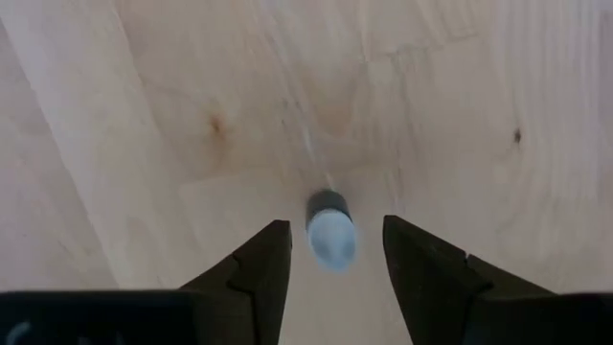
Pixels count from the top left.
What's the depth to point (x=196, y=28)? Maybe 0.12 meters.
What's the depth to point (x=54, y=285)? Maybe 0.15 meters.
What's the depth to point (x=19, y=209)? Maybe 0.14 meters.
What's the depth to point (x=561, y=64)? Maybe 0.12 meters.
What's the depth to point (x=8, y=182)? Maybe 0.14 meters.
